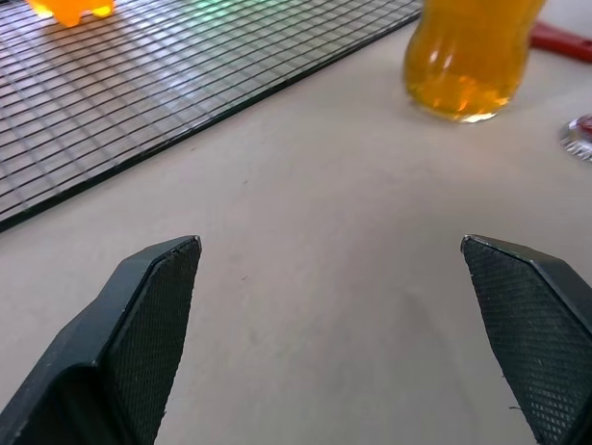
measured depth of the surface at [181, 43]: 10.1 inches
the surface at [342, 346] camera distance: 4.6 inches
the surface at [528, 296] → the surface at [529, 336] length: 0.3 inches
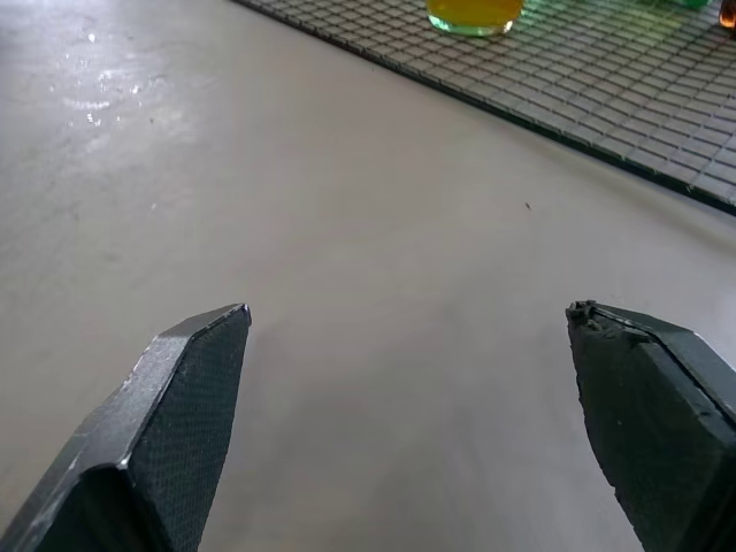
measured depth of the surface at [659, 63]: 9.6 inches
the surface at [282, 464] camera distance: 3.7 inches
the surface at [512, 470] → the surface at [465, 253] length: 2.7 inches
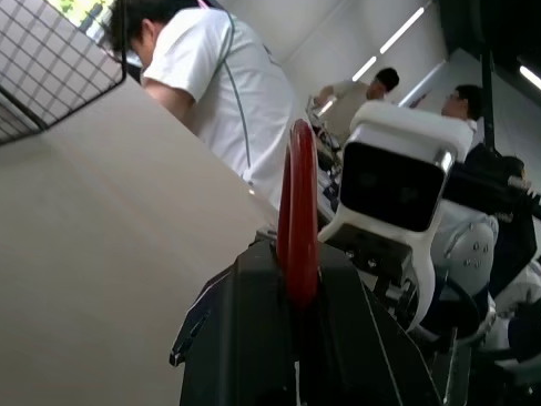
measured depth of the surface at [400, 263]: 7.8 inches
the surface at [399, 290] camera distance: 7.8 inches
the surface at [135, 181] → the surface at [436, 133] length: 11.0 inches
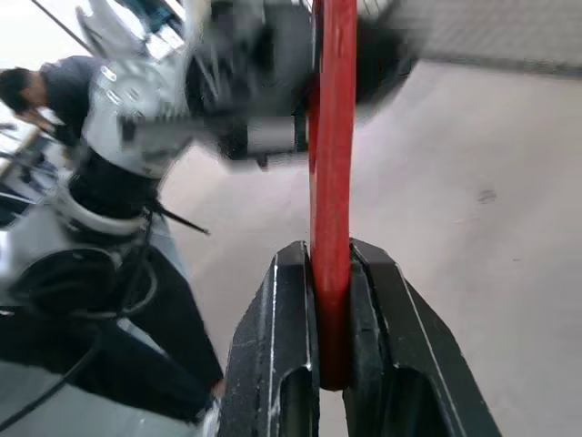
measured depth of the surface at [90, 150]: 8.9 inches
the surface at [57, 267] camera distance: 9.7 inches
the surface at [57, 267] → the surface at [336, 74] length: 9.8 inches
